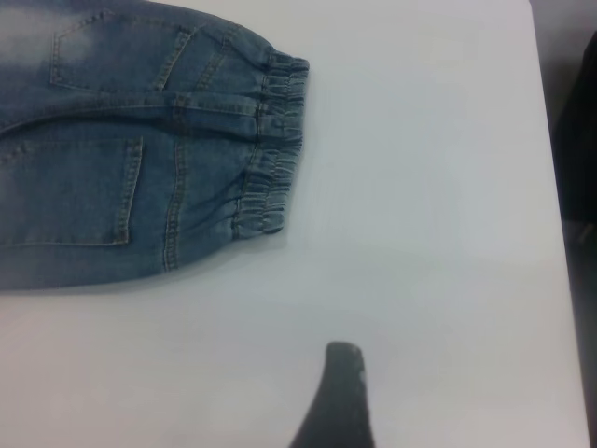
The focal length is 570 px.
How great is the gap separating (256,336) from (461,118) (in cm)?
28.9

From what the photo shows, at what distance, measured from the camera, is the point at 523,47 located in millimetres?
597

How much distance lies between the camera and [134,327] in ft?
1.391

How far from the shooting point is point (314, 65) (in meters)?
0.577

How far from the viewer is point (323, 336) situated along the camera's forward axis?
16.61 inches

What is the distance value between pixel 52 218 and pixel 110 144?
87 mm

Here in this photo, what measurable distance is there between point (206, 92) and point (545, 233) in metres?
0.323

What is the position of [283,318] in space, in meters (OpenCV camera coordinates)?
(-0.008, 0.068, 0.429)

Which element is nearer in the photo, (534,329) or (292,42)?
(534,329)

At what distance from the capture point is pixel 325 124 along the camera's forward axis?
0.535m

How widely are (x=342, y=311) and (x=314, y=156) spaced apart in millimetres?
153

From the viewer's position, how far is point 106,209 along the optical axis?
1.558ft

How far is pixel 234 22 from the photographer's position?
61.4cm

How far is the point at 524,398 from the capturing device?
0.400m

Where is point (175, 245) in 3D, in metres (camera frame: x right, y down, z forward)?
(-0.094, 0.014, 0.456)

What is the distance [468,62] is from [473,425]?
0.365 m

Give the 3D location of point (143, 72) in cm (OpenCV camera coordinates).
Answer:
(-14.6, -15.3, 55.6)

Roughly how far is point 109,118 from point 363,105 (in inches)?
9.38

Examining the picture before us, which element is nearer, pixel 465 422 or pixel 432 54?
pixel 465 422

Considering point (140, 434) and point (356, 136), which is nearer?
point (140, 434)

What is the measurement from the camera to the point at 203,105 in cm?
52.1
